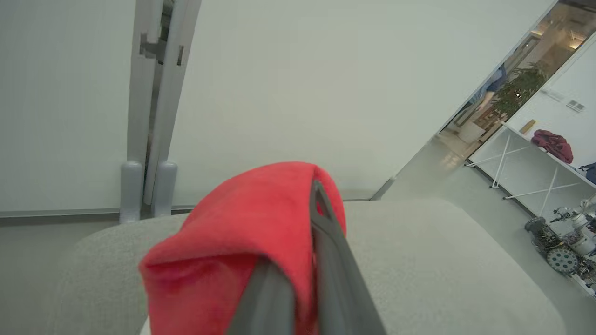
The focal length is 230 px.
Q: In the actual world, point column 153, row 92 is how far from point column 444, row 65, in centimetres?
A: About 82.4 centimetres, straight-line.
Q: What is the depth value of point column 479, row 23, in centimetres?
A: Somewhere near 65.3 centimetres.
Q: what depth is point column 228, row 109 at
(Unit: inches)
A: The camera is 20.5 inches from point column 228, row 109.
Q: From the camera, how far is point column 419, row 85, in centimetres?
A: Looks like 73.8 centimetres.
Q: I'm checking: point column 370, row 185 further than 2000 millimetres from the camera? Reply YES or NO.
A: NO
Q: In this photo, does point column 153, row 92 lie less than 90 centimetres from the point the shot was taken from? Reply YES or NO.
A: YES
